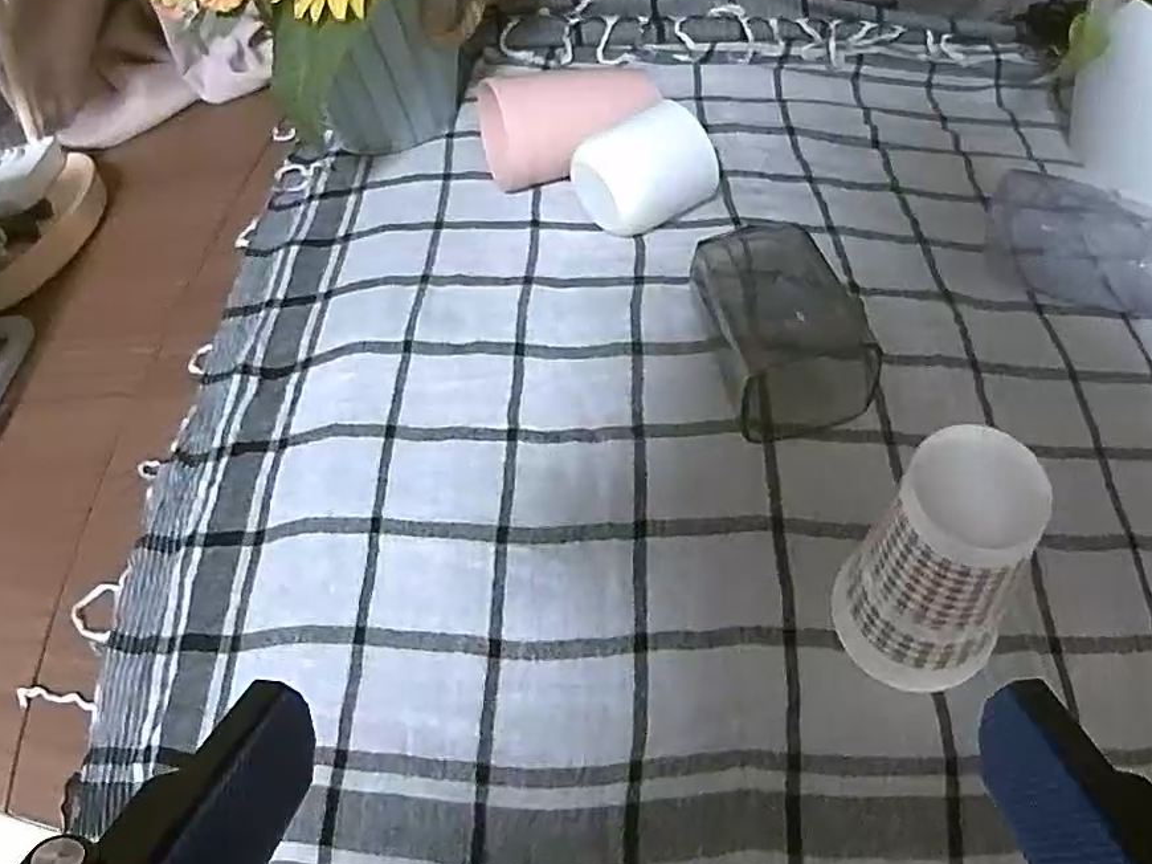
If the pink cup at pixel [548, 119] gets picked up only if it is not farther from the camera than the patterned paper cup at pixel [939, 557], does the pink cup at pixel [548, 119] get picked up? no
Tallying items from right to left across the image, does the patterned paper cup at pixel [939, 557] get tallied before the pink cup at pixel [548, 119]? yes
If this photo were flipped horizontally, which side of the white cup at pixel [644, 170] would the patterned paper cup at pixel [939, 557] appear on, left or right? left
